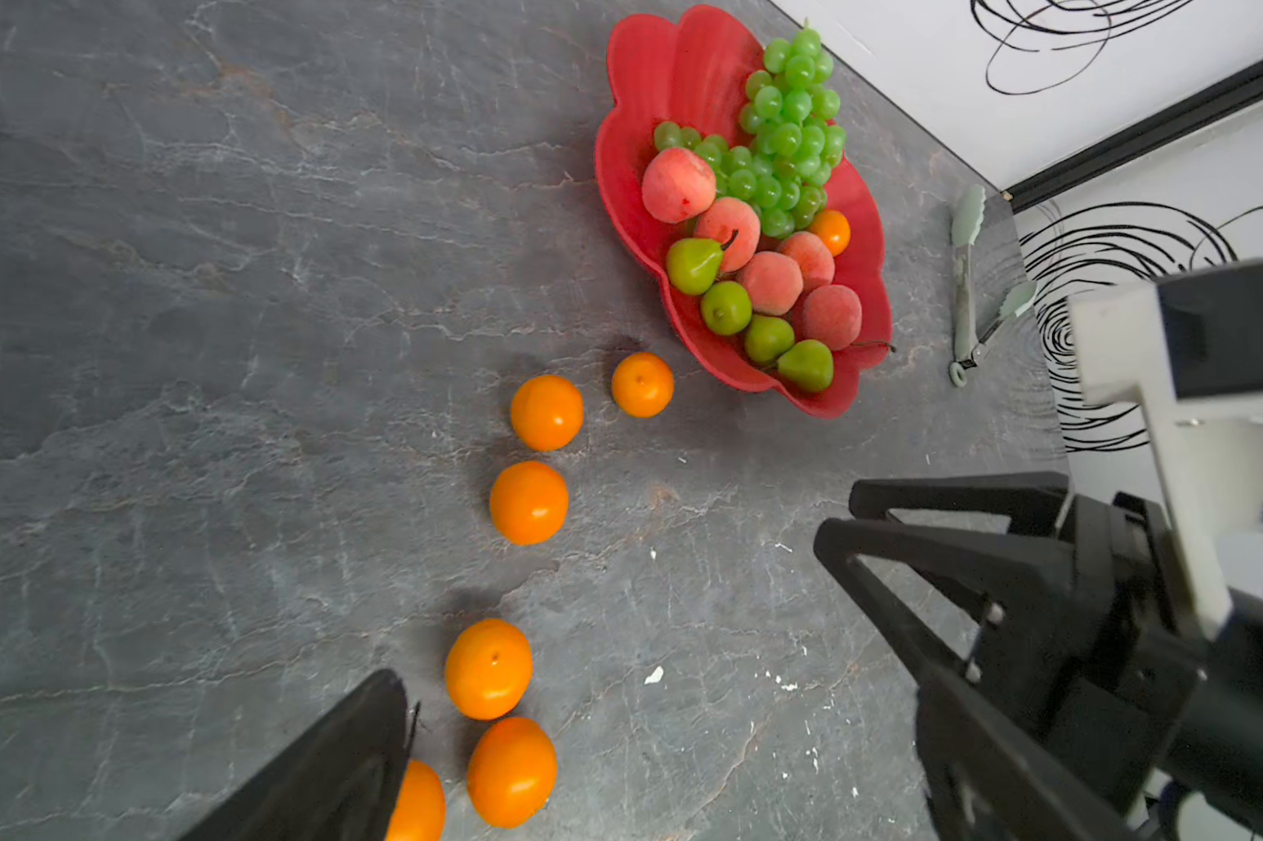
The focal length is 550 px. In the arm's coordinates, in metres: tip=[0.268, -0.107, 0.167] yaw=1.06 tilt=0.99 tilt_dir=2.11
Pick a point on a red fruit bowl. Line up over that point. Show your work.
Red fruit bowl: at (682, 68)
Going straight down, the gripper lands at: (419, 634)
Gap right in the picture ≈ 0.112 m
Gap up in the picture ≈ 0.314 m
Picture right, in the arm's axes = (cos(yaw), sin(yaw)) = (cos(1.06), sin(1.06)) = (0.489, 0.872)
Picture up, in the arm's axes = (-sin(yaw), cos(yaw)) = (-0.872, 0.489)
Move = gap right * picture right + gap up * picture up = 0.112 * (0.489, 0.872) + 0.314 * (-0.872, 0.489) = (-0.219, 0.251) m
New position = tip + move = (0.268, -0.107) + (-0.219, 0.251) = (0.049, 0.144) m
Distance to move = sqrt((-0.219)^2 + 0.251^2) = 0.333 m
Already lined up (within 0.02 m)? 0.333 >= 0.02, so no
